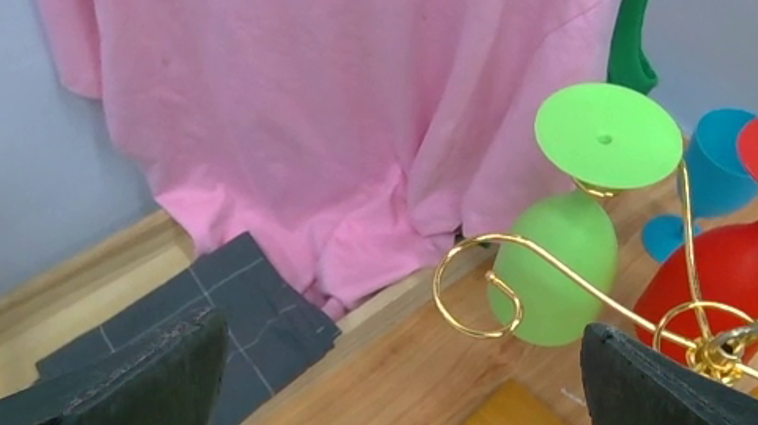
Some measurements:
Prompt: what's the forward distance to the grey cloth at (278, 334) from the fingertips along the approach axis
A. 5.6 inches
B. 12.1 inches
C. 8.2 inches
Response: C

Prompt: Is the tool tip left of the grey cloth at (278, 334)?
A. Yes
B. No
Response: B

